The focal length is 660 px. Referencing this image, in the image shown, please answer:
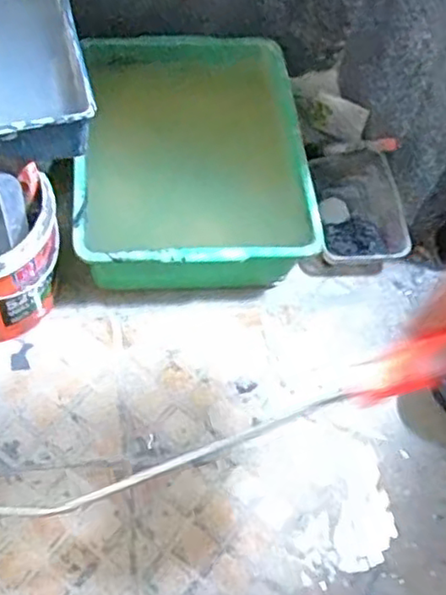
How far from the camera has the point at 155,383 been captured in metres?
0.849

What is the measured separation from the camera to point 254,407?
850mm

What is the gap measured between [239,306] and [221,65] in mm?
371

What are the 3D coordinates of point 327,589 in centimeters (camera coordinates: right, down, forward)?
(10.9, 31.7, 75.9)

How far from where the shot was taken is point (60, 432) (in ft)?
2.619

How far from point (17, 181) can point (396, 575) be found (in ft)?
1.997

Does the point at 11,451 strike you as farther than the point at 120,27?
No

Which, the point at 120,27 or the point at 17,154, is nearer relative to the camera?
the point at 17,154

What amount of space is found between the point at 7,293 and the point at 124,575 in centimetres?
33.8

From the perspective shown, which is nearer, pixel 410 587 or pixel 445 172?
pixel 410 587

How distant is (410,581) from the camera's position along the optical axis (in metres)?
0.774

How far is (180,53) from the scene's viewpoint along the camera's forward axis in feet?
3.210

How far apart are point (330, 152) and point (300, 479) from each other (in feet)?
1.518

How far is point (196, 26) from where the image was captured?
0.969 metres

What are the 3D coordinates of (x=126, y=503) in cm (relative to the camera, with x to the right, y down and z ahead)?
(-11.4, 23.7, 76.9)

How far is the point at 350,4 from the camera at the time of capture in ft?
3.313

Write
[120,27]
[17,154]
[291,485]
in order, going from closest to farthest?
[17,154]
[291,485]
[120,27]

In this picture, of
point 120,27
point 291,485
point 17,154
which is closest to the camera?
point 17,154

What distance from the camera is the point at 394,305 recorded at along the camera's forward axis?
3.118 feet

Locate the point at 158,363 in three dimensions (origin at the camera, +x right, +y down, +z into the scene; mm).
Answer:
(-87, 85, 863)

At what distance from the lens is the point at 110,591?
0.723m

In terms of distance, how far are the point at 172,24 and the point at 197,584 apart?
74.9 cm

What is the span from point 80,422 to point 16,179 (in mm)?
305
